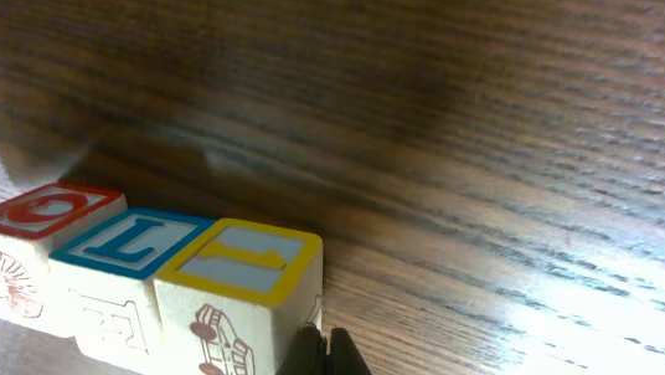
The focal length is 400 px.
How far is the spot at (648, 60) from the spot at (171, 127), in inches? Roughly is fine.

The distance of the spot at (648, 60) from the spot at (171, 127) is about 4 in.

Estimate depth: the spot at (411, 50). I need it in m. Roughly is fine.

The spot at (411, 50) is at a depth of 0.08 m.

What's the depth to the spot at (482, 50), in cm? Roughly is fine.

The camera sees the spot at (482, 50) at a depth of 8 cm.

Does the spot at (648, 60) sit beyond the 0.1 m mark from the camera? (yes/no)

no

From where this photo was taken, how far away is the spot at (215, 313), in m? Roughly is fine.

The spot at (215, 313) has a depth from the camera of 0.08 m.

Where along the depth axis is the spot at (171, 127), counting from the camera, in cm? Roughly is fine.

Looking through the camera, the spot at (171, 127) is about 11 cm away.

